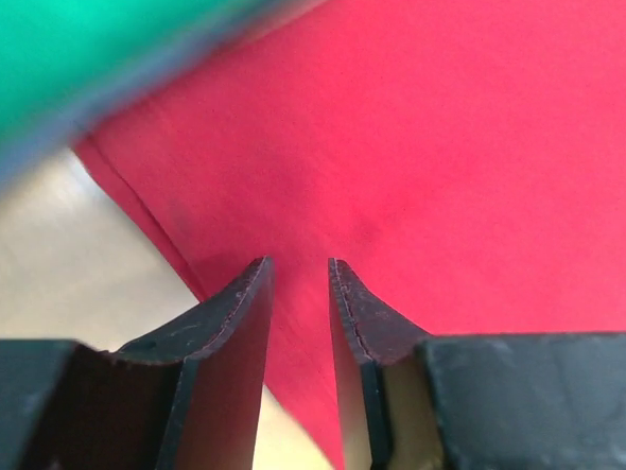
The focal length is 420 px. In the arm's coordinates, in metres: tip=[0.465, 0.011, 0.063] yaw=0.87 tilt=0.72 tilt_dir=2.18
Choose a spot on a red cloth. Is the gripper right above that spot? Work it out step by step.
Red cloth: at (451, 120)
Where the gripper would land: (286, 245)
Error right in the picture ≈ 0.076 m
Error up in the picture ≈ 0.052 m
Picture right, in the arm's axes = (cos(yaw), sin(yaw)) = (cos(0.87), sin(0.87)) = (0.645, 0.764)
Picture up, in the arm's axes = (-sin(yaw), cos(yaw)) = (-0.764, 0.645)
Move = error right · picture right + error up · picture up = 0.076 · (0.645, 0.764) + 0.052 · (-0.764, 0.645) = (0.009, 0.092) m
Target = tip + move = (0.465, 0.011) + (0.009, 0.092) = (0.474, 0.103) m
Distance to move = √(0.009² + 0.092²) = 0.092 m
Lined up (within 0.02 m)? 0.092 ≥ 0.02, so no
